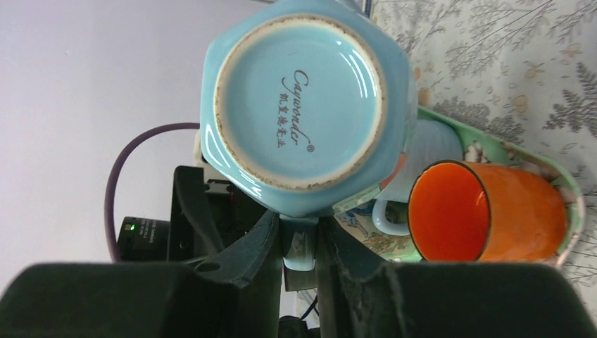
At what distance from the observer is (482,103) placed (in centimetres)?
31.5

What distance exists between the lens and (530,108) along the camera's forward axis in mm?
267

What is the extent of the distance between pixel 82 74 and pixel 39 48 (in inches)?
3.65

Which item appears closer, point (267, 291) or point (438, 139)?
point (267, 291)

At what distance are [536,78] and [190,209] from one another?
1.008ft

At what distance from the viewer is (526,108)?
271mm

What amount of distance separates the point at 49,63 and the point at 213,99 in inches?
31.63

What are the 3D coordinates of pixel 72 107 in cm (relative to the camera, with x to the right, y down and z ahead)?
(-51.7, -14.7, 67.9)

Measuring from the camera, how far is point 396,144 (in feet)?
0.315

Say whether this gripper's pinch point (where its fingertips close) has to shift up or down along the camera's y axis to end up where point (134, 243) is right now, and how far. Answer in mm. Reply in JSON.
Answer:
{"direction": "down", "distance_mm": 46}

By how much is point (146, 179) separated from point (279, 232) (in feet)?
2.359

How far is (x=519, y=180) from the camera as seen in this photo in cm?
22.7

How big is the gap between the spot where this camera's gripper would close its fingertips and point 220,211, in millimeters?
123

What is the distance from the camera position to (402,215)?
383mm

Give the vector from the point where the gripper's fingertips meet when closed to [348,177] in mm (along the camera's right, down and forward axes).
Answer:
(16, -17, -54)

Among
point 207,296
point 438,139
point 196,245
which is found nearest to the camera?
point 207,296

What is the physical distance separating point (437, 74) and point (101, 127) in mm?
709

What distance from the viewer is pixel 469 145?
0.323m

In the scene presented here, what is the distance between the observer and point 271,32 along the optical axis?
93 millimetres

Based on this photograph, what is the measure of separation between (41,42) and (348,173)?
855mm

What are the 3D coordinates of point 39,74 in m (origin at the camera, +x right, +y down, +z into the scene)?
(-0.573, -0.213, 0.658)

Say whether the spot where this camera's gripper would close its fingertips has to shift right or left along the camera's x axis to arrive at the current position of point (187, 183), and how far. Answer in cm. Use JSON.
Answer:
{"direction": "left", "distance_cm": 8.5}

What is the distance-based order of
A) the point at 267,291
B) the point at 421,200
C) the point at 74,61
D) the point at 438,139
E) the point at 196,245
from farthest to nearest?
the point at 74,61
the point at 438,139
the point at 421,200
the point at 196,245
the point at 267,291

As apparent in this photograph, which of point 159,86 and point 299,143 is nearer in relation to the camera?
point 299,143

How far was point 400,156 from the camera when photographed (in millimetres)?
100

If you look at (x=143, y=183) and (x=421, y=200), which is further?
(x=143, y=183)

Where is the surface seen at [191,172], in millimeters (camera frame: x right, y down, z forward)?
(-86, 0, 238)
